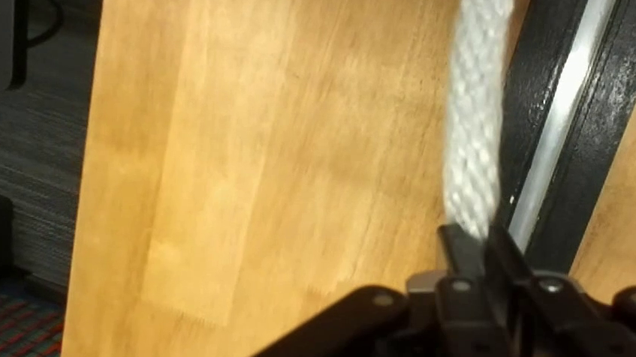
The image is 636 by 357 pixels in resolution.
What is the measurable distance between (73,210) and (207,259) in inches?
45.31

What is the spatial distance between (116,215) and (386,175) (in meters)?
0.225

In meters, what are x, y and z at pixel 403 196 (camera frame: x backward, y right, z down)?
(-0.383, 0.060, 0.013)

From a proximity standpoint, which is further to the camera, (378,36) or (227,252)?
(227,252)

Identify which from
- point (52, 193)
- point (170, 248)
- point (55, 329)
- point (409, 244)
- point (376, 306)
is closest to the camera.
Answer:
point (376, 306)

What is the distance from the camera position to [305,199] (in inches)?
16.01

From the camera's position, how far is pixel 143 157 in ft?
1.446

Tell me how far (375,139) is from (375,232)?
0.223 ft

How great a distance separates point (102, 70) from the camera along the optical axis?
1.425 ft

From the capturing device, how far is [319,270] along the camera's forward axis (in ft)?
1.366

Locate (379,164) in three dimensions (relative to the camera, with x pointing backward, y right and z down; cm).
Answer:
(-38.3, 4.3, -1.0)

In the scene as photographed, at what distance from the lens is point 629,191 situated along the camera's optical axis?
0.335m

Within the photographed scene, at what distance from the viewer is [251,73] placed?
398 millimetres

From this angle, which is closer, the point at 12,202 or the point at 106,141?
the point at 106,141

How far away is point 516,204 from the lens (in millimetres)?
304

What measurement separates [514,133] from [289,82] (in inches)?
6.46

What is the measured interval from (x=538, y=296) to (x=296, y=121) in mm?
292

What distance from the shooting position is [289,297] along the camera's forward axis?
430 millimetres

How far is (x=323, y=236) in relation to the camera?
409 millimetres

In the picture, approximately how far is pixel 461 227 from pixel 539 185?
16.3 centimetres

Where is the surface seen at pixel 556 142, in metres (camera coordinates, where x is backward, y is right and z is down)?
(-0.291, 0.130, -0.020)

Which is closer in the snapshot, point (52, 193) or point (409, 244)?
point (409, 244)

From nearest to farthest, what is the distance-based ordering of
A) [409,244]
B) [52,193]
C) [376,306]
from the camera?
1. [376,306]
2. [409,244]
3. [52,193]
